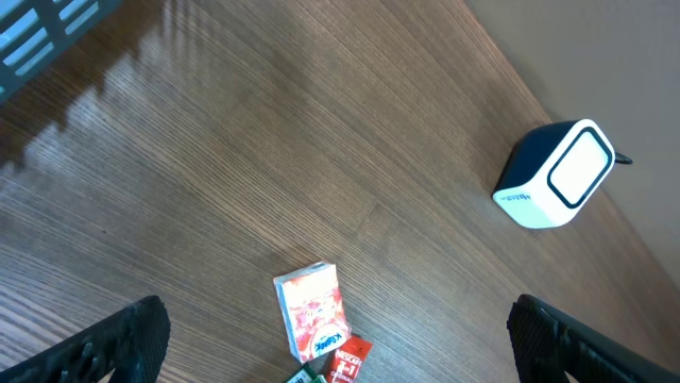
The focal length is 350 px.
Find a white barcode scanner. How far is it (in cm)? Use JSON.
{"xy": [563, 157], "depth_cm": 39.1}
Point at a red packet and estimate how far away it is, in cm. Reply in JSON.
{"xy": [351, 355], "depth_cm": 33.5}
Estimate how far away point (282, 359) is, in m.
0.311
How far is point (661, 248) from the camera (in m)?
0.617
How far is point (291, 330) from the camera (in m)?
0.288
